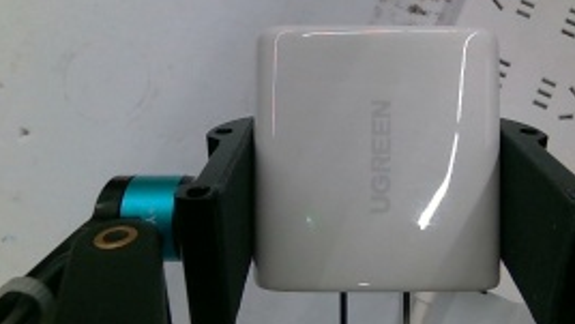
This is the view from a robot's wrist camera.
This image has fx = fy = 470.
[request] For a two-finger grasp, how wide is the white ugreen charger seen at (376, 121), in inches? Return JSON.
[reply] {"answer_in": 1.6}
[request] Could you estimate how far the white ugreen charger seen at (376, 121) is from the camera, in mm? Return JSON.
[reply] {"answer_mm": 78}
